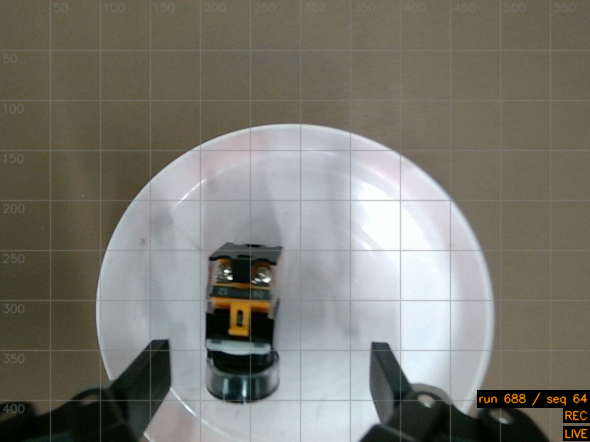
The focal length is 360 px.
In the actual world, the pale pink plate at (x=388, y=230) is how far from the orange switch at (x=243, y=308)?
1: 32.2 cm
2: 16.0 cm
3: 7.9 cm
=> 3
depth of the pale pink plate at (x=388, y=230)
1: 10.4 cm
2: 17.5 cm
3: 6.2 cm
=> 2
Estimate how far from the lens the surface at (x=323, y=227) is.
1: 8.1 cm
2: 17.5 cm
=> 2
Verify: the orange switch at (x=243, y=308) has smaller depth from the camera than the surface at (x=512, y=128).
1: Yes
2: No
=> 1
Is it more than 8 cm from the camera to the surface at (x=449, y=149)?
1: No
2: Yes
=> 2
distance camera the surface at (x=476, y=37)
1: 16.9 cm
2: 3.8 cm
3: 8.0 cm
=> 1
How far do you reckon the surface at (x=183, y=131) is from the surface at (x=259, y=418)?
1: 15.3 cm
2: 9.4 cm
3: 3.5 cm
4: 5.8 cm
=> 1
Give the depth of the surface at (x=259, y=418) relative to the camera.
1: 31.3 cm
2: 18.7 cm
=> 2
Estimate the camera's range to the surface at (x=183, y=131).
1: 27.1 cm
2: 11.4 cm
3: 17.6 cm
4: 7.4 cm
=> 3
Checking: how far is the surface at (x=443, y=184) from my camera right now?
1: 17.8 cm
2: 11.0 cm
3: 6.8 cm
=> 1
